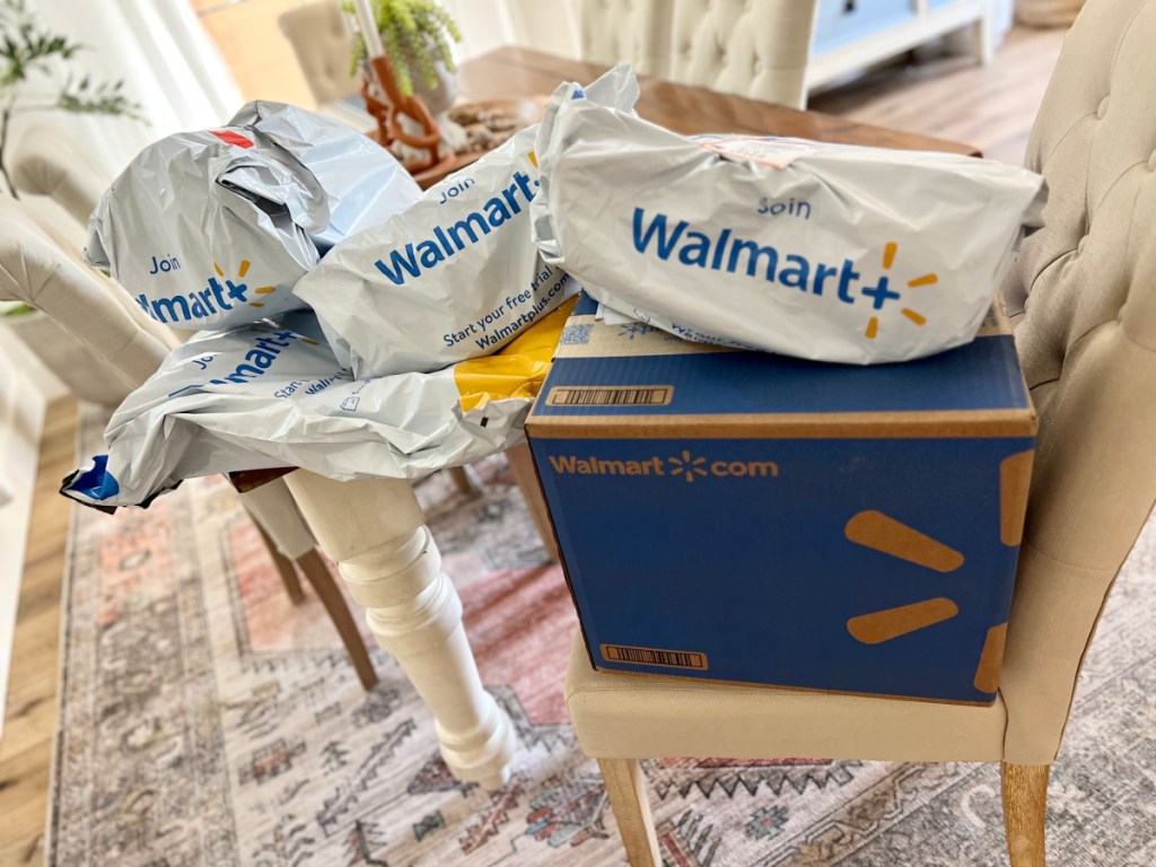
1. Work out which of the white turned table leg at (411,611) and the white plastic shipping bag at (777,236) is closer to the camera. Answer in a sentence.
Between the white turned table leg at (411,611) and the white plastic shipping bag at (777,236), the lens is nearest to the white plastic shipping bag.
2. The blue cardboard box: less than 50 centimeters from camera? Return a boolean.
false
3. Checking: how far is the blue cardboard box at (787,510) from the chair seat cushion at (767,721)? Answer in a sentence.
A string stretched from the blue cardboard box at (787,510) to the chair seat cushion at (767,721) would measure 28.4 centimeters.
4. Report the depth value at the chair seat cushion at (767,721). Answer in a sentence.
The distance from the camera to the chair seat cushion at (767,721) is 124.2 centimeters.
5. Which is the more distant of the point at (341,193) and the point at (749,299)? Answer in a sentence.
Depth comparison of the point at (341,193) and the point at (749,299): the farther is the point at (341,193).
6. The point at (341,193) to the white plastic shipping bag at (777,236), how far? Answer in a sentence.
From the point at (341,193) to the white plastic shipping bag at (777,236) it is 53.6 centimeters.
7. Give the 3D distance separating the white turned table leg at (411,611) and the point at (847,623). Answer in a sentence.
The distance separating the white turned table leg at (411,611) and the point at (847,623) is roughly 59.5 centimeters.
